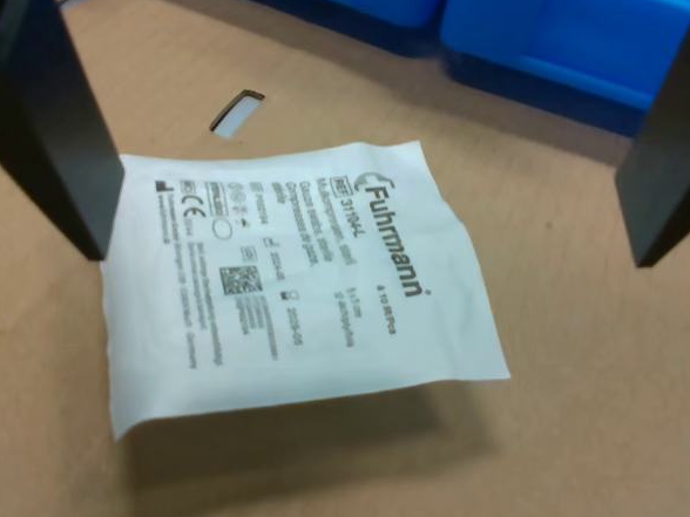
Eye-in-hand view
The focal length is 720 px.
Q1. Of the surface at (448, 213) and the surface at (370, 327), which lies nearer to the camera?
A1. The surface at (370, 327).

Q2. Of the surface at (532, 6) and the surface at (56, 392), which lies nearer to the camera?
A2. The surface at (56, 392).

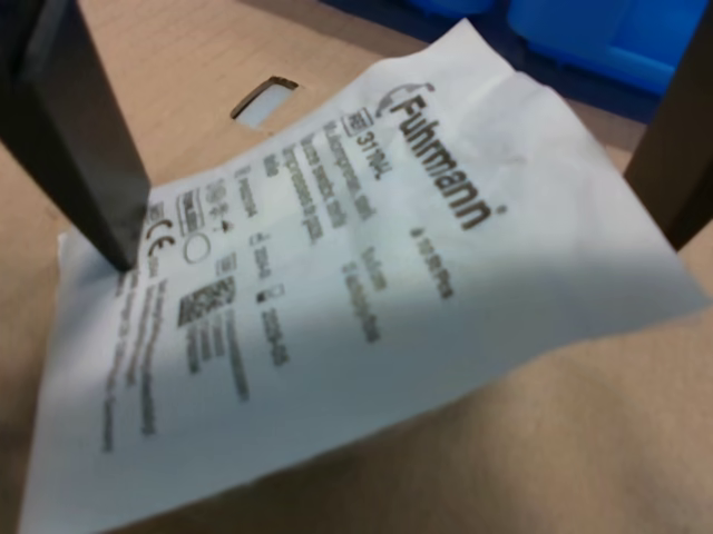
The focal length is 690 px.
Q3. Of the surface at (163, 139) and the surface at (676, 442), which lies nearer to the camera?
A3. The surface at (676, 442).

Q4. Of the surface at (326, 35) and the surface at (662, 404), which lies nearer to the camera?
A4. The surface at (662, 404).

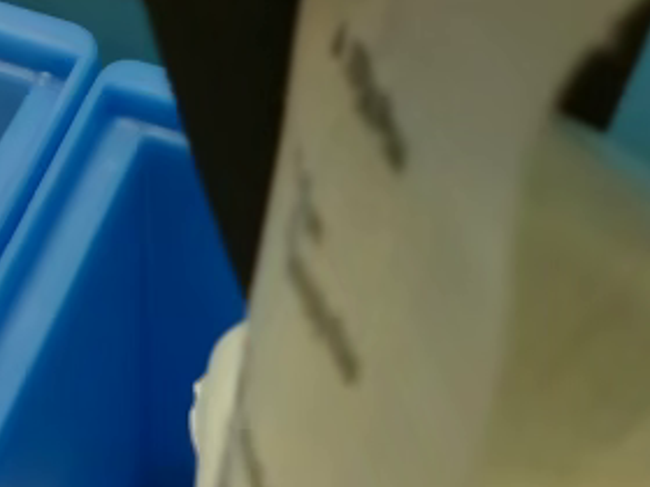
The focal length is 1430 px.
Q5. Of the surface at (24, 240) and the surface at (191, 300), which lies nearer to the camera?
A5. The surface at (24, 240).

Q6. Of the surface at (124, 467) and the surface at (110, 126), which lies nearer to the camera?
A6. The surface at (110, 126).

